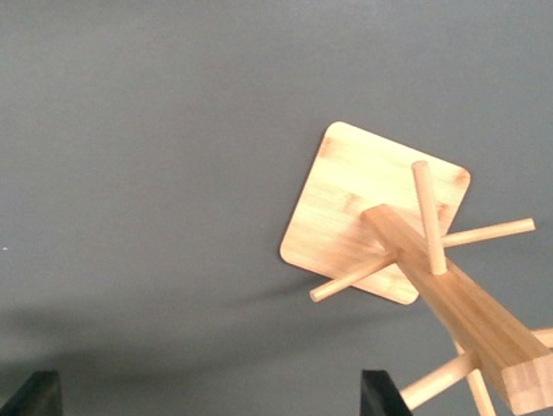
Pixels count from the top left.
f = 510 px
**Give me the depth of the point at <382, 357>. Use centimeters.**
59.6 cm

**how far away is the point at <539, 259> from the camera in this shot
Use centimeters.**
58.0 cm

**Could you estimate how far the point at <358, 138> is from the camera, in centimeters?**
53.6 cm

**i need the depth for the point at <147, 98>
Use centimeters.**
53.3 cm

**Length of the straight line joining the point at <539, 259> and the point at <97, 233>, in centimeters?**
48.8 cm

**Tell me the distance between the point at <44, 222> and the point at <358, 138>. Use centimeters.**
35.6 cm

